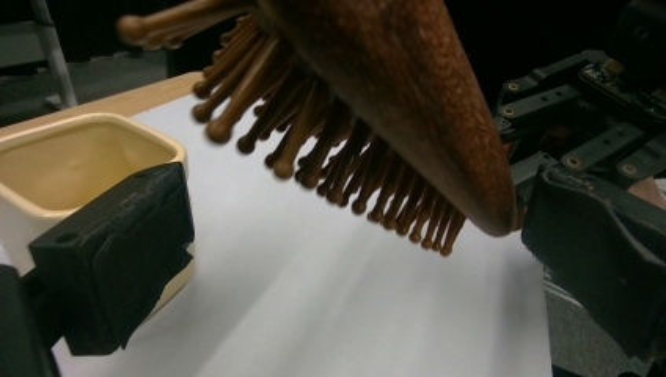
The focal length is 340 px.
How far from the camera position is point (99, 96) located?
1.678 m

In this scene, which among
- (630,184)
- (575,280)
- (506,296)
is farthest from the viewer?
(506,296)

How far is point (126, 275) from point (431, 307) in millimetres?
255

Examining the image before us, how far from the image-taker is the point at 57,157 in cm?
20.2

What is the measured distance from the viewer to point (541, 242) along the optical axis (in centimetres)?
6.9

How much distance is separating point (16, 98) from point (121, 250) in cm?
210.5

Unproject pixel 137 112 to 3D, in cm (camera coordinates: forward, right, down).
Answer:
(46.6, -26.7, -10.4)

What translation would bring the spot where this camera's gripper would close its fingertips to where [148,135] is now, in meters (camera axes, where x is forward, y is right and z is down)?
(0.092, -0.121, -0.038)

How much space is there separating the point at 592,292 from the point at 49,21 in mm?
1834

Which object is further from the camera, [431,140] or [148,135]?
[148,135]

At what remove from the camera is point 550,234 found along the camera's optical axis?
0.218ft

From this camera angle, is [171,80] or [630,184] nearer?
[630,184]

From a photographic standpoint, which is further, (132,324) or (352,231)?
(352,231)

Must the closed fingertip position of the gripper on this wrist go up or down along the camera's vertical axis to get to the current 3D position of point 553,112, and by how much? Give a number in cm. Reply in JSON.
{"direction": "up", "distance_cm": 4.6}

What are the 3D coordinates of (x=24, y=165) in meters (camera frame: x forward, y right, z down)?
(0.187, -0.170, -0.012)

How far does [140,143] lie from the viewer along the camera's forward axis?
21.2cm

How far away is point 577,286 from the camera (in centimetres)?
6.2

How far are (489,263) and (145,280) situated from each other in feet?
1.067

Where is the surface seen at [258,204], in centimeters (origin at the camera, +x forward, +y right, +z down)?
(33.5, -7.2, 1.7)

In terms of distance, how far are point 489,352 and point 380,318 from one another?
0.084m

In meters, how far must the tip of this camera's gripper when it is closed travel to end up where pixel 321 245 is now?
0.201

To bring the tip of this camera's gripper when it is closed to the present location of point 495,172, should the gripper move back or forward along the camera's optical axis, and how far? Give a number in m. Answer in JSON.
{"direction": "back", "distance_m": 0.026}

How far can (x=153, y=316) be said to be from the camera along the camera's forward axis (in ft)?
0.744

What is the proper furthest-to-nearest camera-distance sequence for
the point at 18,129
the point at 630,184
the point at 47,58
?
the point at 47,58 → the point at 18,129 → the point at 630,184

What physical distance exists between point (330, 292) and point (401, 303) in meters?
0.058

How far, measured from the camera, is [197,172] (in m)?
0.360

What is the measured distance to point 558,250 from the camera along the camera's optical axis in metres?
0.065
